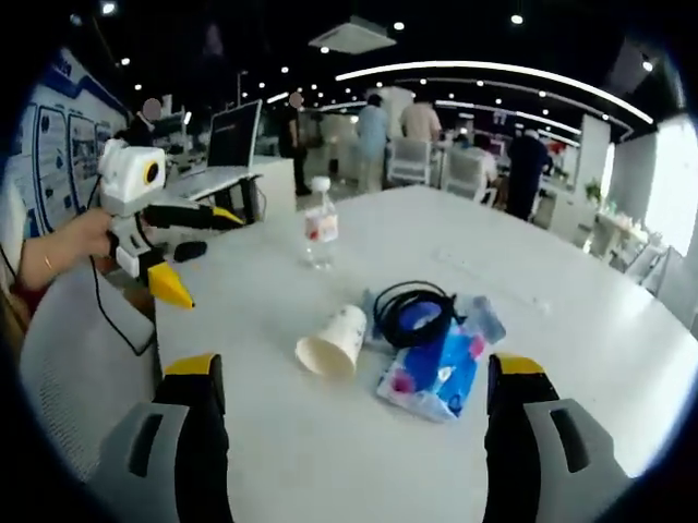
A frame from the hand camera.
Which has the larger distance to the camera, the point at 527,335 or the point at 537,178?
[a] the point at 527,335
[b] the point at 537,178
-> [b] the point at 537,178
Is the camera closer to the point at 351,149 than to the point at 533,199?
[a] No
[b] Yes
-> [a] No
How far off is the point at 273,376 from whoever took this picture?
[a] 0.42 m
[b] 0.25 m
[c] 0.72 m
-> [b] 0.25 m
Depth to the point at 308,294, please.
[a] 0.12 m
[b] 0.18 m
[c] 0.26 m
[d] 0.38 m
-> [d] 0.38 m
